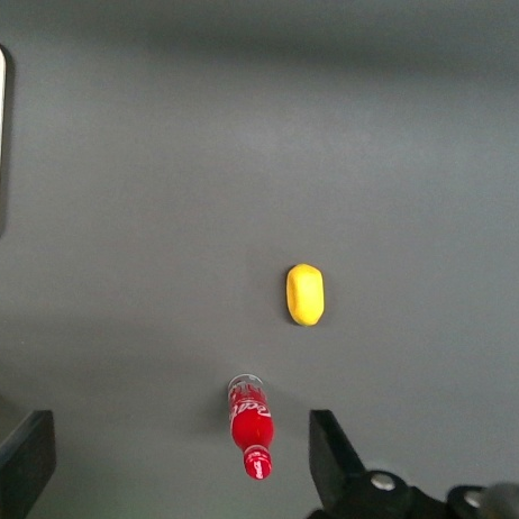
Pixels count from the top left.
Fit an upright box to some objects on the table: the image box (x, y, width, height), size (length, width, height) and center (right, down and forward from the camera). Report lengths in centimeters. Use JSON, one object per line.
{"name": "red soda bottle", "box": [228, 374, 46, 106], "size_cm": [4.9, 4.1, 18.7], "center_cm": [-1.1, 19.1, 53.0]}
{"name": "yellow block", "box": [286, 264, 39, 62], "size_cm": [7.8, 4.4, 4.6], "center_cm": [5.8, 4.5, 59.1]}

